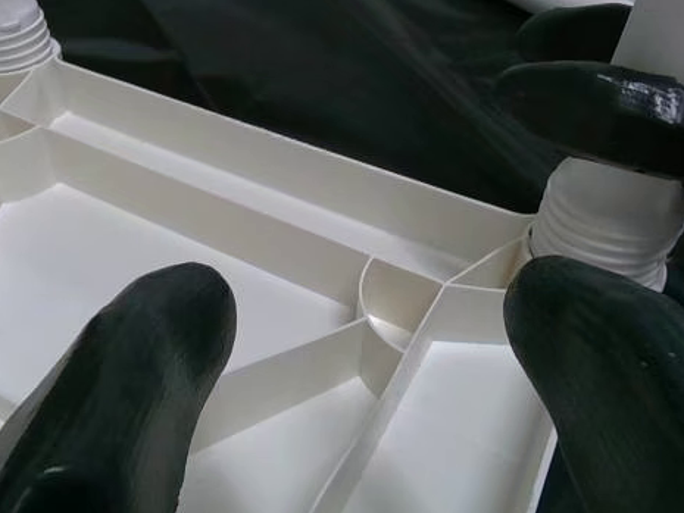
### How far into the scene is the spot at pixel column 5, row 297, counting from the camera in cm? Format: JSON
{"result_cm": 25.8}

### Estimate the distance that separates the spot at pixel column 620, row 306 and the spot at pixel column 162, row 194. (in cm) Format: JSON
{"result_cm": 24.3}

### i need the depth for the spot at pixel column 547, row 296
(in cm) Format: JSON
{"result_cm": 8.9}

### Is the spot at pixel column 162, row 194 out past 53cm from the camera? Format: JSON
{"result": false}

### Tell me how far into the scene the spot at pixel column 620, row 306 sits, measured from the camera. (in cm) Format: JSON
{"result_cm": 7.5}

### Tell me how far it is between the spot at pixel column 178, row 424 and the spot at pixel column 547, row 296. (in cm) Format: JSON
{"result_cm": 5.5}

